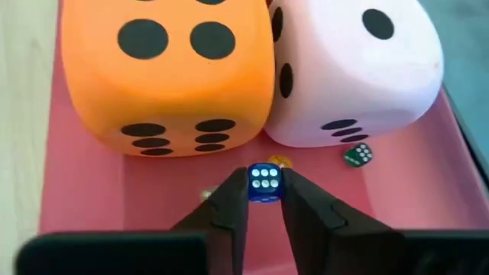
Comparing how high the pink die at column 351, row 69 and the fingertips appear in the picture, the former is higher.
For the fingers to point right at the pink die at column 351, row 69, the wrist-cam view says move up.
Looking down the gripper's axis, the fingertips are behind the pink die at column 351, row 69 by 17 millimeters.
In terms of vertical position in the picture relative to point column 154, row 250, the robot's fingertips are further up.
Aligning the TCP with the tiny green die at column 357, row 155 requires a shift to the right.
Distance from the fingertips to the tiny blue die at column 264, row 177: 11 millimeters.
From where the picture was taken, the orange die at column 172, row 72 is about 88 millimeters away.
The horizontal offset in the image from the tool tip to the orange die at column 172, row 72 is 36 millimeters left.
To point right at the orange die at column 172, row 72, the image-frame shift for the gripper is up.
